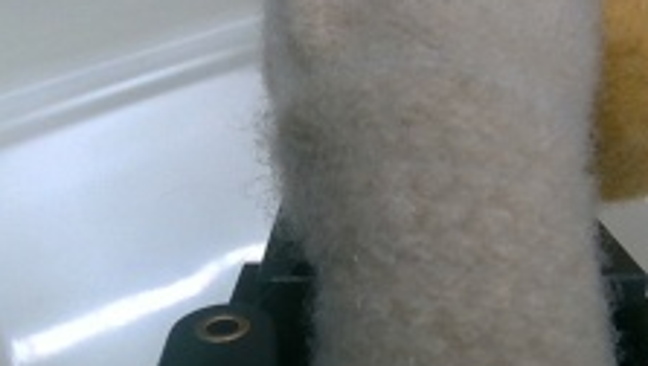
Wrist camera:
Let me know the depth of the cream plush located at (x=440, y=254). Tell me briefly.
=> The cream plush located at (x=440, y=254) sits about 7 centimetres away.
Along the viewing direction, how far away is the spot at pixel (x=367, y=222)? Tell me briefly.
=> It's roughly 7 centimetres from the lens.
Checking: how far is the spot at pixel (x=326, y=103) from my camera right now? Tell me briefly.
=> I'd estimate 8 centimetres.
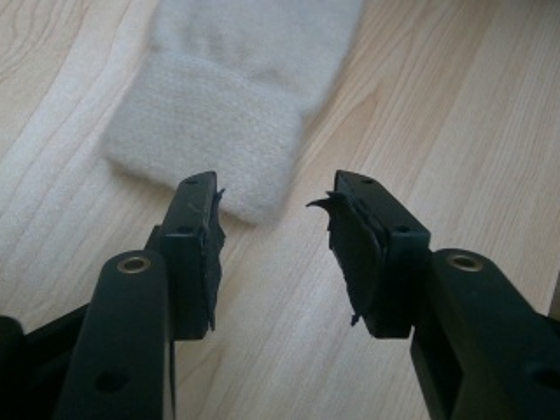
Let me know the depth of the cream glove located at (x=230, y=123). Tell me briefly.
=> The cream glove located at (x=230, y=123) sits about 16 centimetres away.
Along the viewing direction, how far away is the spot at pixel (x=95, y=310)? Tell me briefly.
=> It's roughly 6 centimetres from the lens.
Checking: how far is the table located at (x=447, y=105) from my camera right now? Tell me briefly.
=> I'd estimate 21 centimetres.
